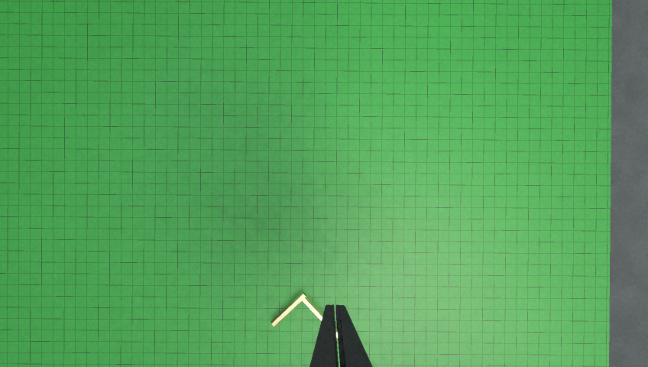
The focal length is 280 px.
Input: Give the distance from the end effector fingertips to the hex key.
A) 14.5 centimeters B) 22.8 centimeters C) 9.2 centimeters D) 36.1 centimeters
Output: C)
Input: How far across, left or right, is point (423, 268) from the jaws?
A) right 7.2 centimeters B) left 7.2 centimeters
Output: A)
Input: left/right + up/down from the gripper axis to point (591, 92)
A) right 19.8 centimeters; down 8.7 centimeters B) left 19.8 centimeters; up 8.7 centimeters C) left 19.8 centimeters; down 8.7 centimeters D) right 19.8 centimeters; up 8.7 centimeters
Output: D)
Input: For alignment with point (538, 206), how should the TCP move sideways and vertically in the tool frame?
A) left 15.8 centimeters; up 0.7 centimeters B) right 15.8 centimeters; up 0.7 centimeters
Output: B)
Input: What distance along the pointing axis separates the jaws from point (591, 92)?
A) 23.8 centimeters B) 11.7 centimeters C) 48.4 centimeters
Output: B)
